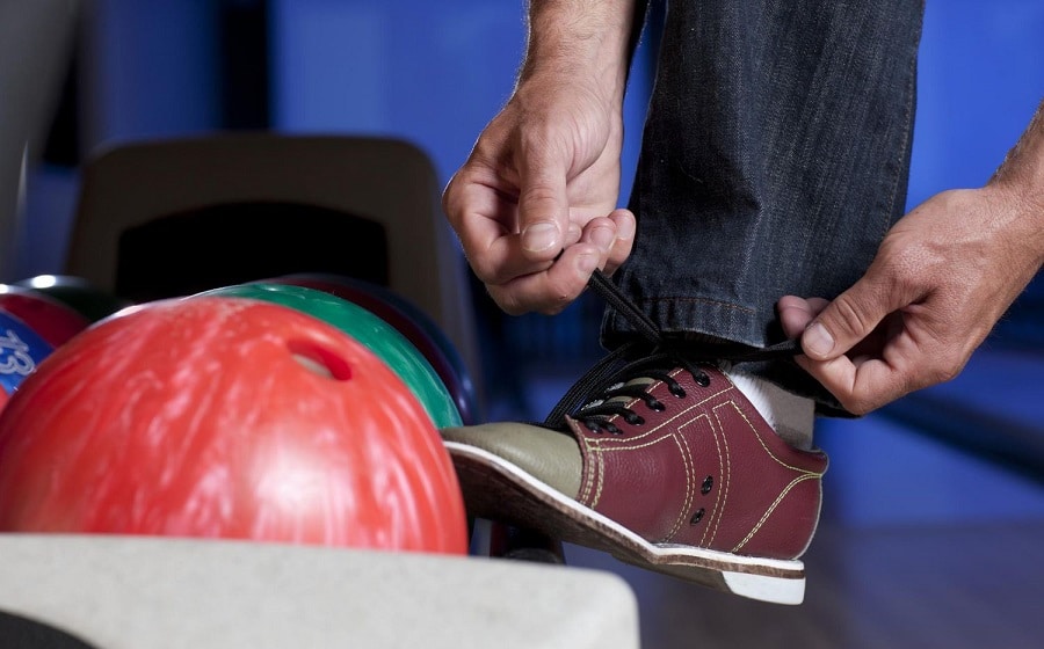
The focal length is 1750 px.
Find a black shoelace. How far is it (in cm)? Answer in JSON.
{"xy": [640, 365], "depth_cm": 126.7}
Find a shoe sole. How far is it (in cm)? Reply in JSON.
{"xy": [608, 536], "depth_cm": 111.7}
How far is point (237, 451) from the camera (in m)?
0.875
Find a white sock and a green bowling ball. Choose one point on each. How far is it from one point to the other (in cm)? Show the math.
White sock: pixel (778, 408), depth ≈ 130.6 cm
Green bowling ball: pixel (367, 336), depth ≈ 131.2 cm
Gap across the image ≈ 31.2 cm
Depth gap = 131.2 - 130.6 = 0.6 cm
Distance = √(gap across the image² + depth gap²) = √(31.2² + 0.6²) = 31.2 cm
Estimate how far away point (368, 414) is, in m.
0.913
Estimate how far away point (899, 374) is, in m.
1.237
